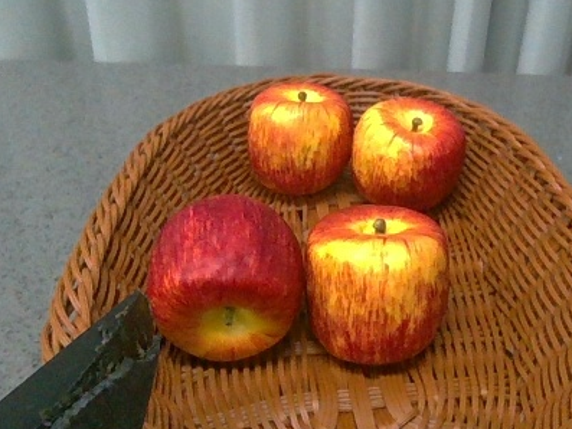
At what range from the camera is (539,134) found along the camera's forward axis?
0.500 metres

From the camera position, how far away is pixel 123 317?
9.2cm

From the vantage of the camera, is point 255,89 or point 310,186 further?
point 255,89

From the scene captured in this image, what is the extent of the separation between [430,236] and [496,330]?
2.86 inches

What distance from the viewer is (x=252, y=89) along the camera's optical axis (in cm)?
41.6

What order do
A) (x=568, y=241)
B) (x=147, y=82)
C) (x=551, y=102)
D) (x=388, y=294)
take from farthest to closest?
1. (x=147, y=82)
2. (x=551, y=102)
3. (x=568, y=241)
4. (x=388, y=294)

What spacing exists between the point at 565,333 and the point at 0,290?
11.90 inches

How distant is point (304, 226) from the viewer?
1.197ft

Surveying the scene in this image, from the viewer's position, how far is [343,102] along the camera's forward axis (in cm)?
37.3

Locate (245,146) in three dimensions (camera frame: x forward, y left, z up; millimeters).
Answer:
(416, 28, 50)

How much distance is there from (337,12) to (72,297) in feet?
1.661

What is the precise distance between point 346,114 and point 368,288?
0.162 meters

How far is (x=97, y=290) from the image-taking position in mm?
249

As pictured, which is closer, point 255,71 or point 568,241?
point 568,241

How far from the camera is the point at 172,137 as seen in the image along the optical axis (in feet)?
1.199

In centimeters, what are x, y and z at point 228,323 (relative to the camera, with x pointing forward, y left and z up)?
(25.1, 2.4, -4.6)

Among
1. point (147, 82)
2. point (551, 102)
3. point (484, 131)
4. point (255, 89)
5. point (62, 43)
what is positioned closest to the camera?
point (484, 131)

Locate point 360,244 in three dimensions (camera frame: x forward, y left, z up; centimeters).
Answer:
(24.3, -3.2, -1.2)

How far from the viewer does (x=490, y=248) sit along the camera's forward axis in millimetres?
325

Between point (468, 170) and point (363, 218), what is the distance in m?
0.130

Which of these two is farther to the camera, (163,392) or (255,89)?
(255,89)

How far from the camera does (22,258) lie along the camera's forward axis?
1.212 ft

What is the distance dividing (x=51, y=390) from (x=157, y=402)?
0.168m
